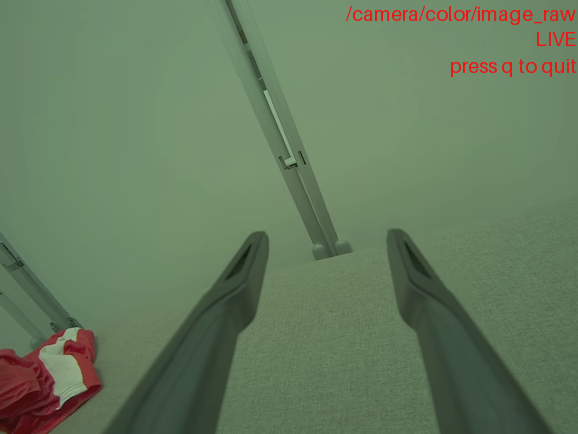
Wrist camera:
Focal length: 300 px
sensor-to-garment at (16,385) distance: 39.4 centimeters
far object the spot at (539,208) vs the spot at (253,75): The spot at (253,75)
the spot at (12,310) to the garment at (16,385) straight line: 85.6 centimeters
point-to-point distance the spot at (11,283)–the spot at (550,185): 161.4 centimeters
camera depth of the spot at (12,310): 103.2 centimeters
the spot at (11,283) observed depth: 104.8 centimeters
